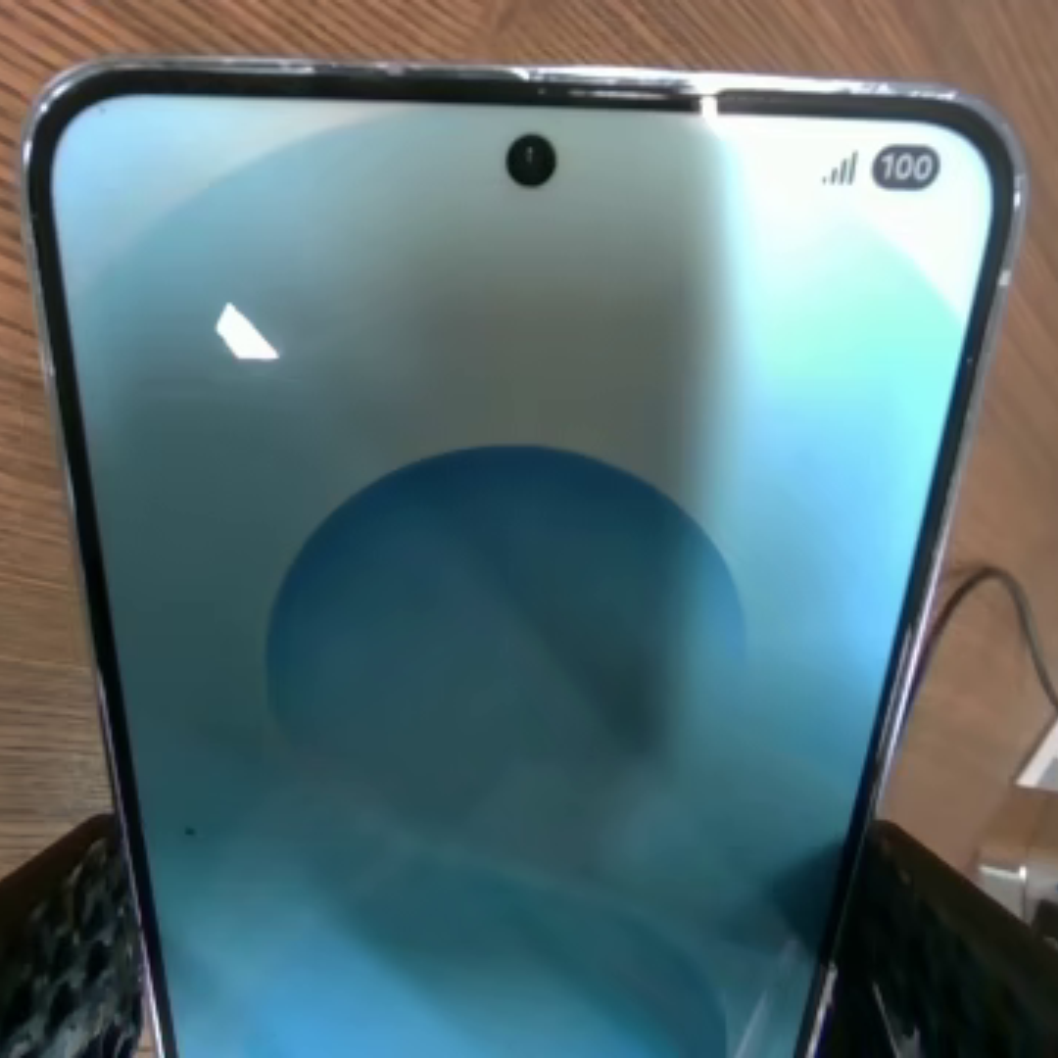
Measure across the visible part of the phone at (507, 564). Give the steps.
Real span ≈ 6.4 cm
Edges: (79, 557), (931, 571)
Apparent span = √((931 - 79)² + (571 - 557)²) = 852 px
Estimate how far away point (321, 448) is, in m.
0.07
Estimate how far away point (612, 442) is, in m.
0.07
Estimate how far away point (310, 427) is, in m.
0.07
